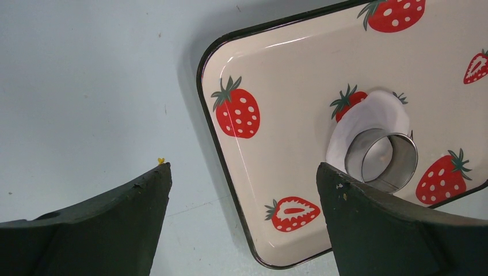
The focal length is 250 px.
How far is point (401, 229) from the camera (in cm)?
6.8
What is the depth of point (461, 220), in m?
0.067
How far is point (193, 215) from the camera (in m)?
0.271
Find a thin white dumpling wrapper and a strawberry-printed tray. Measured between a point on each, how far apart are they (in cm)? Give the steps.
Thin white dumpling wrapper: at (378, 113), depth ~ 28.0 cm
Strawberry-printed tray: at (290, 70), depth ~ 25.0 cm
Gap in the image plane ~ 11.4 cm
Depth gap = 28.0 - 25.0 = 3.0 cm
Straight-line distance = sqrt(gap in the image plane**2 + depth gap**2) = sqrt(11.4**2 + 3.0**2) = 11.8 cm
